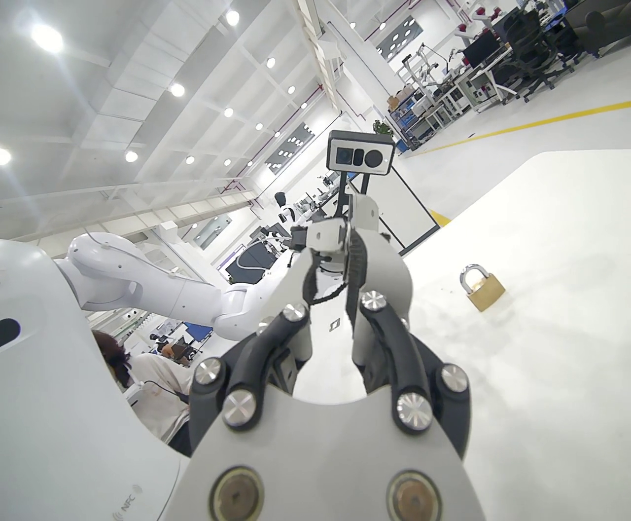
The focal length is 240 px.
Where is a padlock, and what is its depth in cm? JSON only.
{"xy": [485, 293], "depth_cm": 31.2}
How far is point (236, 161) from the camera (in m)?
6.112
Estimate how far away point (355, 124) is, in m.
5.931
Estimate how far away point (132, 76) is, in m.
2.699
